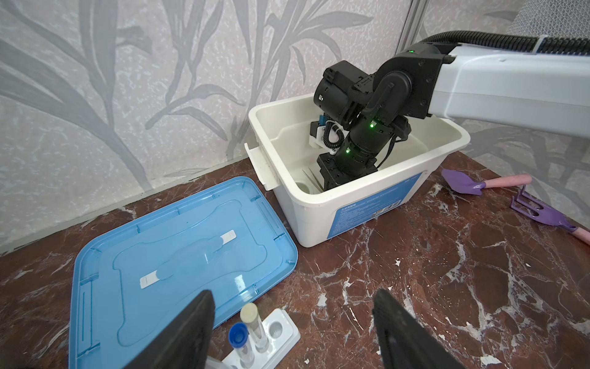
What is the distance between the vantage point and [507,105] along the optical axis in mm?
189

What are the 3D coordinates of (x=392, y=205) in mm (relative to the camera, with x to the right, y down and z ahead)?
(201, 42, 422)

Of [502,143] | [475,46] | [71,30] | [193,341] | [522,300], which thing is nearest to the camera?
[193,341]

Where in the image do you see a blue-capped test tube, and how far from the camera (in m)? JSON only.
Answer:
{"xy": [239, 338], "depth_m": 0.171}

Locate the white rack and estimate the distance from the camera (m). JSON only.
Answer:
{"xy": [280, 332], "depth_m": 0.273}

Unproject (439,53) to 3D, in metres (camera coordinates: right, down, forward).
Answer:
(0.154, -0.128, 0.218)

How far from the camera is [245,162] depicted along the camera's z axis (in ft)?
1.783

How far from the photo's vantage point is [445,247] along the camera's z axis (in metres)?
0.404

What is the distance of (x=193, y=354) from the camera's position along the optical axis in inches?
3.12

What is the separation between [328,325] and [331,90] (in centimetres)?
33.0

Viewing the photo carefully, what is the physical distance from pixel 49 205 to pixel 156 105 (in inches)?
11.18

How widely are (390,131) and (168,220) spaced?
434mm

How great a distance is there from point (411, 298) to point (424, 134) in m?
0.284

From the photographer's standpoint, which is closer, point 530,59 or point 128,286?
point 530,59

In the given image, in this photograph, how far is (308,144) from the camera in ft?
1.600

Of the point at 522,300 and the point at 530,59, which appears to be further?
the point at 522,300

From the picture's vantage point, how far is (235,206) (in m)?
0.448

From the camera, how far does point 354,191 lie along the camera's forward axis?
0.869ft

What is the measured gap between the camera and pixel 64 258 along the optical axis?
0.375 metres
